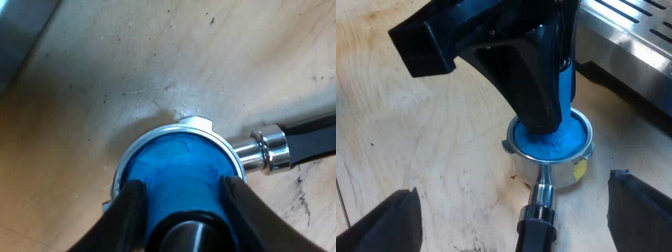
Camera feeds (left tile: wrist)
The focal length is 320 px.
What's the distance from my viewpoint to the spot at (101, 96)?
16.6 cm
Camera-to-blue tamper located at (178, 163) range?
12.4 cm
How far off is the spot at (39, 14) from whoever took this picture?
15.5 cm
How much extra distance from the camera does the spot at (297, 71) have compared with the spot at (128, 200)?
8.8 cm
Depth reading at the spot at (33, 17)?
15.5 cm
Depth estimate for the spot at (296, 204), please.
19.3 cm
